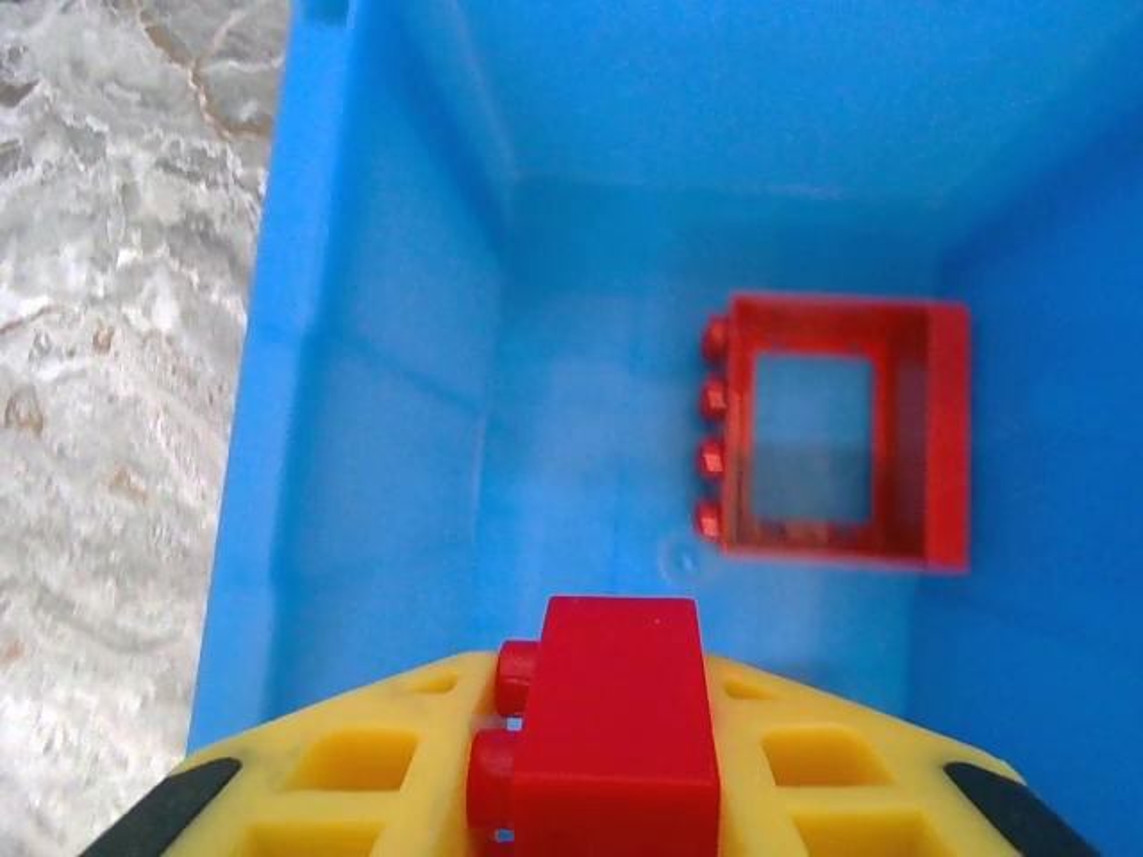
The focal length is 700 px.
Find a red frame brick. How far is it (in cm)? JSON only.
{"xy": [840, 429], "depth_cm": 19.6}
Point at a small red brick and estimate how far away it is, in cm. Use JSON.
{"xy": [625, 759], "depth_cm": 6.1}
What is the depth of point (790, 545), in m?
0.17
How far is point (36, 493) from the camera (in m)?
0.22
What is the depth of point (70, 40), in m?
0.23
